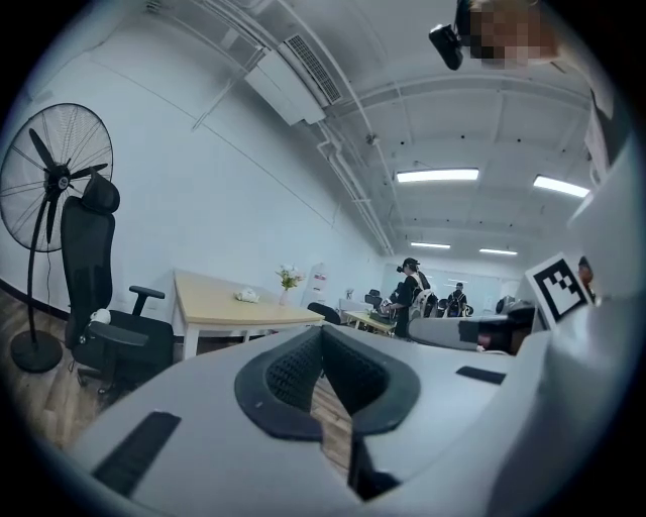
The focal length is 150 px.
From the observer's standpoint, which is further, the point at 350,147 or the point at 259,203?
the point at 350,147

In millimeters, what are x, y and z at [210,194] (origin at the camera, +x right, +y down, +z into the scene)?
(-1067, -582, 1204)

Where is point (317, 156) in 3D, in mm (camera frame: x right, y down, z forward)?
(-84, -1702, 2334)

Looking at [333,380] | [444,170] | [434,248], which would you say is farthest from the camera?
[434,248]

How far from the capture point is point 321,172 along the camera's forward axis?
8.087 ft

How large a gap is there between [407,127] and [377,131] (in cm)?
50.8

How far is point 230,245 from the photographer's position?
56.66 inches

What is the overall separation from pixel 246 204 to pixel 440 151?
3.12 metres

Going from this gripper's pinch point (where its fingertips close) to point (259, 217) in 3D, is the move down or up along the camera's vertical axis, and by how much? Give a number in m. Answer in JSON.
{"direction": "up", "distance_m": 0.494}

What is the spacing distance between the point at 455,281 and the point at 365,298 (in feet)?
10.13

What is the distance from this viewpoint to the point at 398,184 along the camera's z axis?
3229 mm

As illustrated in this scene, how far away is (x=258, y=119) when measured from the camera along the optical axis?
1412 millimetres

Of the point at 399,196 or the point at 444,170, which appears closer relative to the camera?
the point at 444,170

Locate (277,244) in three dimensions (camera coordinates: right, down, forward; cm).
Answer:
(-58.7, -13.5, 192.0)

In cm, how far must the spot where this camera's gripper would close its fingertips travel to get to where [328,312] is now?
152.8

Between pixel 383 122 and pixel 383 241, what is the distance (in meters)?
3.16

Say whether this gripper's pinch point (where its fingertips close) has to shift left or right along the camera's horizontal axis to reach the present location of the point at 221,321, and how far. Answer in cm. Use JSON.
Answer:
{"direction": "left", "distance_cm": 42.8}

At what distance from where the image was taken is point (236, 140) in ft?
4.21

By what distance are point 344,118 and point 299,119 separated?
853mm

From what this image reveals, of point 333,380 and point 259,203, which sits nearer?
point 333,380

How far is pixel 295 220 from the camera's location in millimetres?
2127

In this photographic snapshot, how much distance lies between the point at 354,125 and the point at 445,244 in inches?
157.03

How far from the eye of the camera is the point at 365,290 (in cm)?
477.3

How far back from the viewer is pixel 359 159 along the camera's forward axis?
2.24 m

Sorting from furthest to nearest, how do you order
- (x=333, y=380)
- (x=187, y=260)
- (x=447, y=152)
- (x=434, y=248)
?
(x=434, y=248) → (x=447, y=152) → (x=187, y=260) → (x=333, y=380)

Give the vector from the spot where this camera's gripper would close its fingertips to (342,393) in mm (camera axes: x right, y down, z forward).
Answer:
(5, 34, -34)

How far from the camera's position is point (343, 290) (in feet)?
11.51
